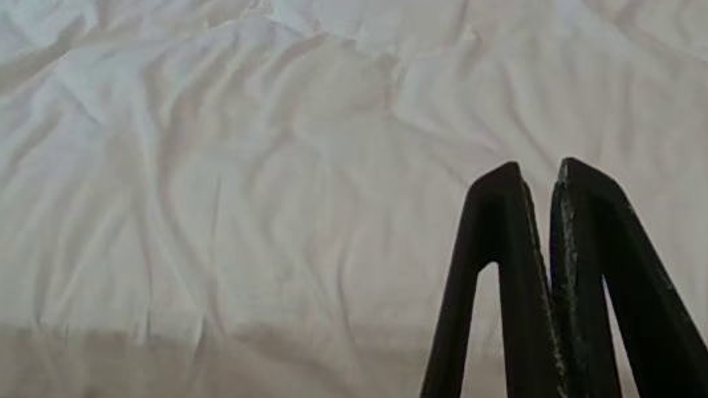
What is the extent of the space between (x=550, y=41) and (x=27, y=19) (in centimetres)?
45.8

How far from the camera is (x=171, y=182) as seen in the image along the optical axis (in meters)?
0.623

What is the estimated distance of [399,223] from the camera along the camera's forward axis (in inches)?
22.52

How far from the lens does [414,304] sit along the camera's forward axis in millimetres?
534

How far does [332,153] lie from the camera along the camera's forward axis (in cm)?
62.7

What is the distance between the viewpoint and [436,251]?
0.554 meters

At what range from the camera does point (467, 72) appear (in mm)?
687

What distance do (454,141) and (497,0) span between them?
204 millimetres

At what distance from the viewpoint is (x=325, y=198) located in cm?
59.6

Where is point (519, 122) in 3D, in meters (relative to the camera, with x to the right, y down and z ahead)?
(0.123, -0.058, 0.631)

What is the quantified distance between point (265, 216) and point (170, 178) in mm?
81

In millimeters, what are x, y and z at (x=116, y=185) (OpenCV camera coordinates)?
(-162, -10, 627)

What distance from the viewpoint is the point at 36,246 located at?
601 millimetres

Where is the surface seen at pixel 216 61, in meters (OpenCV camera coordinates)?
(-0.109, -0.112, 0.728)

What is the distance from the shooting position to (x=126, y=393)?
0.581 metres

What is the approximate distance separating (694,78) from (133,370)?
0.464 m
